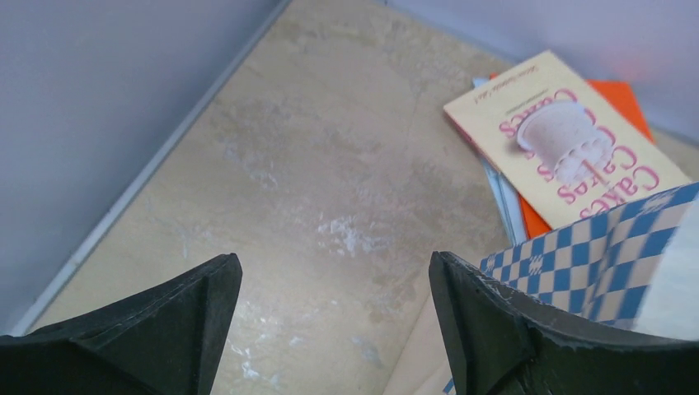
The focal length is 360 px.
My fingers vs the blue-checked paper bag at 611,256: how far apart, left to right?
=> right 11.0 centimetres
